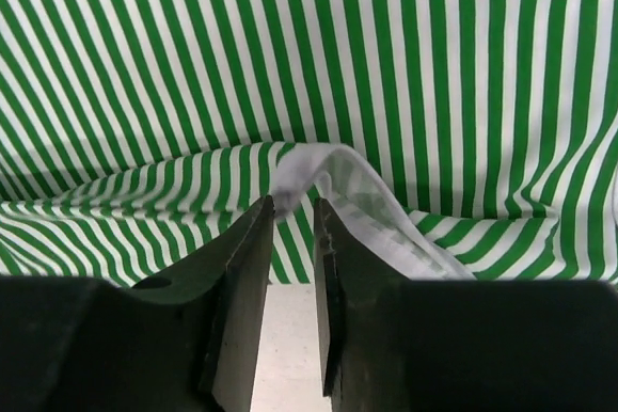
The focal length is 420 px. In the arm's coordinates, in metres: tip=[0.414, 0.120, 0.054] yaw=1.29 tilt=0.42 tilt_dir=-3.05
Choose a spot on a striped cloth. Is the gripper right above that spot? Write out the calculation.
Striped cloth: at (161, 43)
Where the gripper would land: (298, 190)
Error right in the picture ≈ -0.057 m
Error up in the picture ≈ 0.049 m
Picture right, in the arm's axes = (cos(yaw), sin(yaw)) = (cos(1.29), sin(1.29)) = (0.277, 0.961)
Picture up, in the arm's axes = (-sin(yaw), cos(yaw)) = (-0.961, 0.277)
Move = error right · picture right + error up · picture up = -0.057 · (0.277, 0.961) + 0.049 · (-0.961, 0.277) = (-0.063, -0.041) m
Target = tip + move = (0.414, 0.120) + (-0.063, -0.041) = (0.351, 0.079) m
Length of the move = √((-0.063)² + (-0.041)²) = 0.075 m
Lined up (within 0.02 m)? 0.075 ≥ 0.02, so no
